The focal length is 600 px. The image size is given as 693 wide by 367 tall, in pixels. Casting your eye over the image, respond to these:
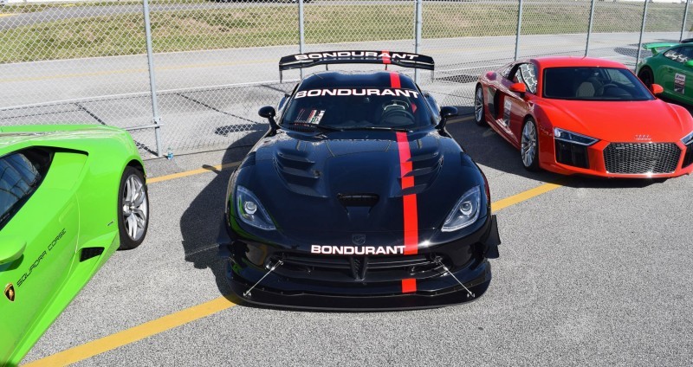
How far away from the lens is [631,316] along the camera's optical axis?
393 cm

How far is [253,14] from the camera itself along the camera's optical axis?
19969mm

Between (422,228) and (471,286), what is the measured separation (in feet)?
1.67

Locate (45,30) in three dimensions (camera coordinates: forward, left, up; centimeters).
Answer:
(1773, 888, 451)

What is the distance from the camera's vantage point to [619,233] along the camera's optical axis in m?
5.33

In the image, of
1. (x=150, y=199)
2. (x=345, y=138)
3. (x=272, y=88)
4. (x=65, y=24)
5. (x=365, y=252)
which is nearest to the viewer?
(x=365, y=252)

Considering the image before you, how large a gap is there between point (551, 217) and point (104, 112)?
25.4 ft

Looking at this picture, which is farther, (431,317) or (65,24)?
(65,24)

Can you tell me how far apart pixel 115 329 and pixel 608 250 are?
382 centimetres

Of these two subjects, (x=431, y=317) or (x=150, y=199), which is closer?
(x=431, y=317)

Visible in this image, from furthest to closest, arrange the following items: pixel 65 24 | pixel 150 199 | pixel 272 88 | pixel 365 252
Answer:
pixel 65 24, pixel 272 88, pixel 150 199, pixel 365 252

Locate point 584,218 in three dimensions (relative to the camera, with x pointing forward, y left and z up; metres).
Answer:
(5.68, -2.24, -0.33)

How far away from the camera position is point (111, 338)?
146 inches

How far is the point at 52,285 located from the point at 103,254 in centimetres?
74

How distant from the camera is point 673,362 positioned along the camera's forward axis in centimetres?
343

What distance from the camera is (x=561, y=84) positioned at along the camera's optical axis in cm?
752

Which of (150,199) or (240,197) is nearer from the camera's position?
(240,197)

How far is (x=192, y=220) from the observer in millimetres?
5602

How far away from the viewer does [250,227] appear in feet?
12.7

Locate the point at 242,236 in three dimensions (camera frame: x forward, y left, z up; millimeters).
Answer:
(3871, 667, -343)

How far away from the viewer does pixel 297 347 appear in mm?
3590

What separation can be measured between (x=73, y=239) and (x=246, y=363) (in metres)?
1.39

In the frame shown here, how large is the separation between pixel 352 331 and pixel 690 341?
204 centimetres
